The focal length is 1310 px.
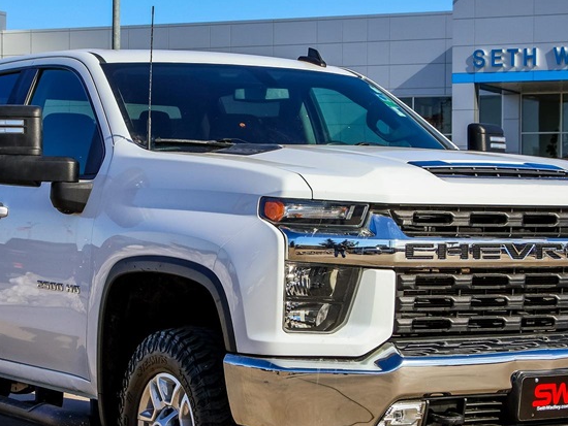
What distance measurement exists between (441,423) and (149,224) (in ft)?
4.64

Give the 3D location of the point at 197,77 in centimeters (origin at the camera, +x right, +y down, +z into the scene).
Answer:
(-41, -65, 628)

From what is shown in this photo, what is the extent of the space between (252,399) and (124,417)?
0.92 m

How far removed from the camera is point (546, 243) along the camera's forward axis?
501cm

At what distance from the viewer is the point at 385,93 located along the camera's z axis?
690 cm

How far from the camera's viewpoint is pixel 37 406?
595 centimetres

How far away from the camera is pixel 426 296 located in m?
4.79

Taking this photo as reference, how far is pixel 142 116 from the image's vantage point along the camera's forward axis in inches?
233

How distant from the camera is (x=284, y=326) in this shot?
15.3 feet

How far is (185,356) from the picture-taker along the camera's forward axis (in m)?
5.00

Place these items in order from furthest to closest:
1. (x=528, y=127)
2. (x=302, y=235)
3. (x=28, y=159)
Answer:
(x=528, y=127) > (x=28, y=159) > (x=302, y=235)

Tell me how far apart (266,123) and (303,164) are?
119 cm

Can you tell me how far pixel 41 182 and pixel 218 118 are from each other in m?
0.88

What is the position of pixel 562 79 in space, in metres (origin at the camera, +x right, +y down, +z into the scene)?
(8.32, -3.99, 39.62)

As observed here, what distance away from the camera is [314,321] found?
4691 mm

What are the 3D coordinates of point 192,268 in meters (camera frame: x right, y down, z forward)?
(-0.35, 0.21, 4.98)

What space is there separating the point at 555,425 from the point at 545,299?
1.56 ft

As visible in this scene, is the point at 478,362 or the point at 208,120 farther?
the point at 208,120

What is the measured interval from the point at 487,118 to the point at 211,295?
39.9 metres

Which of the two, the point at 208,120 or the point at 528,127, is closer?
the point at 208,120

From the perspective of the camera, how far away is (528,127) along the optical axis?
44724 millimetres

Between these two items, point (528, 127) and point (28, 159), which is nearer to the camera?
point (28, 159)

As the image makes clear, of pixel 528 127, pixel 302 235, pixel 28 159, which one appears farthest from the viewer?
pixel 528 127
